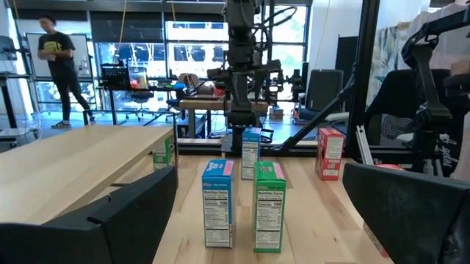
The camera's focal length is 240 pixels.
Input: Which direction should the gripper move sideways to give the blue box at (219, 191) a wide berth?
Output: right
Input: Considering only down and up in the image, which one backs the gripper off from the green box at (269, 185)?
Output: up
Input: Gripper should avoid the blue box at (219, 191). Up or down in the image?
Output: up
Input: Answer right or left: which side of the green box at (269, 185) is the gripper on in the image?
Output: left
